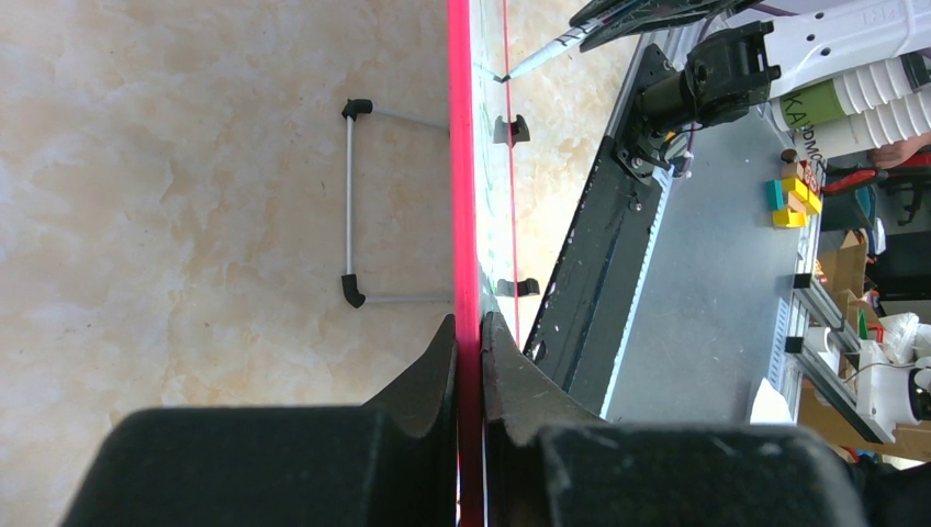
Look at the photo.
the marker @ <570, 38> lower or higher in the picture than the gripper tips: higher
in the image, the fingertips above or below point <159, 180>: below
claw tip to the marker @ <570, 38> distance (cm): 23.2
